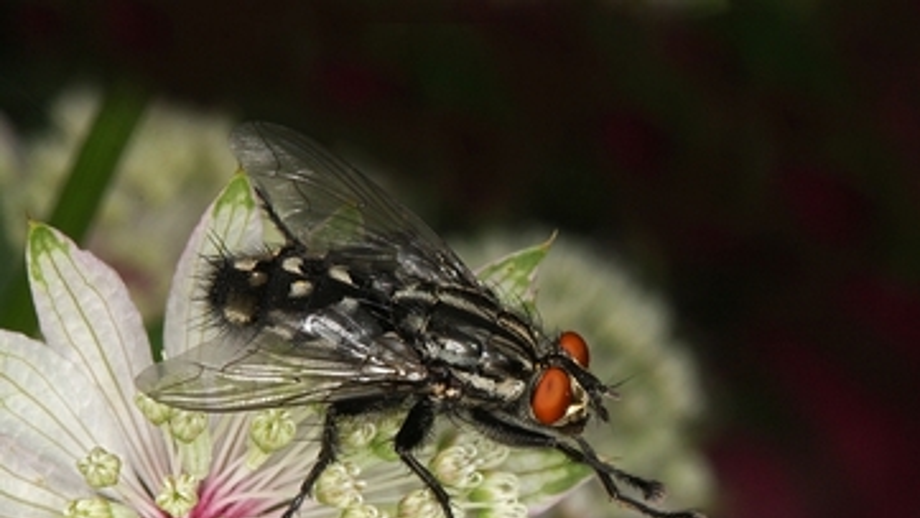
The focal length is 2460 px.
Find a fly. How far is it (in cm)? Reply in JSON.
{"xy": [378, 333], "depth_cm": 7.1}
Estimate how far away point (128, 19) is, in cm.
9.4
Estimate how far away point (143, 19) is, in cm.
9.4
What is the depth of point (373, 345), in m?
0.070
